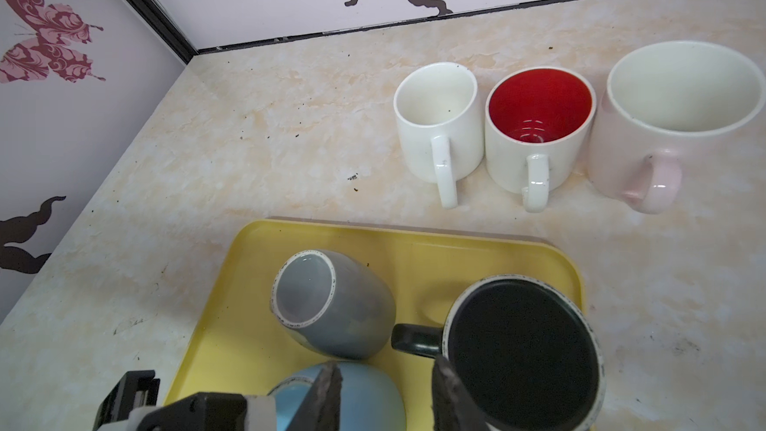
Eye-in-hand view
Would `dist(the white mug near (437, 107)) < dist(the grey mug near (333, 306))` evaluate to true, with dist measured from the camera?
no

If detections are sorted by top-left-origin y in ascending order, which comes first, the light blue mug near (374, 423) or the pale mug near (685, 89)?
the pale mug

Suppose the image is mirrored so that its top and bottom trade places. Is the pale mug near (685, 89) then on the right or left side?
right

